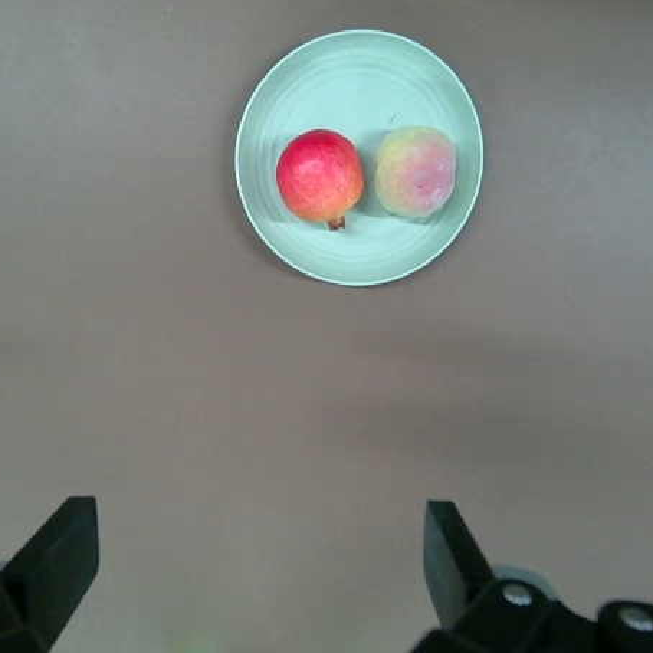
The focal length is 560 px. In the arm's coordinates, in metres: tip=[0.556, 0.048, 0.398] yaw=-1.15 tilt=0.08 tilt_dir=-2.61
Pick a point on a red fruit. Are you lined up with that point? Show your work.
Red fruit: pixel (320, 167)
Going straight down, the gripper lands at: (284, 293)
Gap right in the picture ≈ 0.032 m
Gap up in the picture ≈ 0.117 m
Picture right, in the arm's axes = (cos(yaw), sin(yaw)) = (cos(-1.15), sin(-1.15)) = (0.408, -0.913)
Picture up, in the arm's axes = (-sin(yaw), cos(yaw)) = (0.913, 0.408)
Move = gap right · picture right + gap up · picture up = 0.032 · (0.408, -0.913) + 0.117 · (0.913, 0.408) = (0.120, 0.019) m
New position = tip + move = (0.556, 0.048) + (0.120, 0.019) = (0.676, 0.067) m
Distance to move = √(0.120² + 0.019²) = 0.121 m
Lined up (within 0.02 m)? 0.121 ≥ 0.02, so no
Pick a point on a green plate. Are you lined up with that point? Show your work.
Green plate: pixel (358, 84)
Going straight down, the gripper lands at: (284, 293)
Gap right in the picture ≈ 0.072 m
Gap up in the picture ≈ 0.195 m
Picture right, in the arm's axes = (cos(yaw), sin(yaw)) = (cos(-1.15), sin(-1.15)) = (0.408, -0.913)
Picture up, in the arm's axes = (-sin(yaw), cos(yaw)) = (0.913, 0.408)
Move = gap right · picture right + gap up · picture up = 0.072 · (0.408, -0.913) + 0.195 · (0.913, 0.408) = (0.207, 0.014) m
New position = tip + move = (0.556, 0.048) + (0.207, 0.014) = (0.763, 0.062) m
Distance to move = √(0.207² + 0.014²) = 0.207 m
Lined up (within 0.02 m)? 0.207 ≥ 0.02, so no
